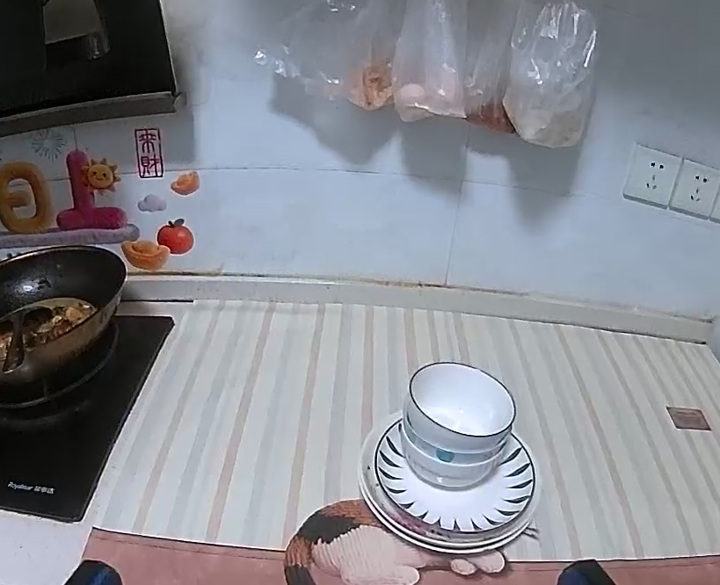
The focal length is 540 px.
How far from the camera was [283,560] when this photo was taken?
19.33 inches

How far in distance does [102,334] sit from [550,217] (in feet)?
2.240

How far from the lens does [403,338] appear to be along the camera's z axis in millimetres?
839

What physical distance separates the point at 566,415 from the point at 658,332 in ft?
1.179

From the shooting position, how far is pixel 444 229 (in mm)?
846

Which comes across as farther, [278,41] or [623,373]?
[623,373]

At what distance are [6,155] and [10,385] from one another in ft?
1.451

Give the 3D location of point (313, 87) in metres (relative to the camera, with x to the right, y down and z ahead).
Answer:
(-0.056, -0.266, 0.657)

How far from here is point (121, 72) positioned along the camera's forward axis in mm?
619

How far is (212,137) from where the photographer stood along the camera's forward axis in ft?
2.516

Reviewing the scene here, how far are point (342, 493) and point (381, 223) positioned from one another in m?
0.431

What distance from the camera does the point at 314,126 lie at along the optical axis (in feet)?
2.495

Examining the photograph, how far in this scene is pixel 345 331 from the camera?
844 millimetres

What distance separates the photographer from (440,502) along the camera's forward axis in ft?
1.761

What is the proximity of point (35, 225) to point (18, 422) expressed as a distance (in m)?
0.388

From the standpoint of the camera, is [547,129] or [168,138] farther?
[168,138]

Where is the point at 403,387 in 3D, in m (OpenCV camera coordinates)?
(0.060, 0.131, 0.738)

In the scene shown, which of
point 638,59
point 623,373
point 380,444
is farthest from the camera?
point 623,373

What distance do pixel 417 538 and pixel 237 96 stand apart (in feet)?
2.053

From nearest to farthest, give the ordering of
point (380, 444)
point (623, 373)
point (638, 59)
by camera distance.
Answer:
point (380, 444)
point (638, 59)
point (623, 373)

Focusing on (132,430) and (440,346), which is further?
(440,346)

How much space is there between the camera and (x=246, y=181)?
0.804 metres

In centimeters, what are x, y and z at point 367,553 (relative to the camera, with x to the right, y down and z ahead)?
(0.9, 26.5, 50.4)
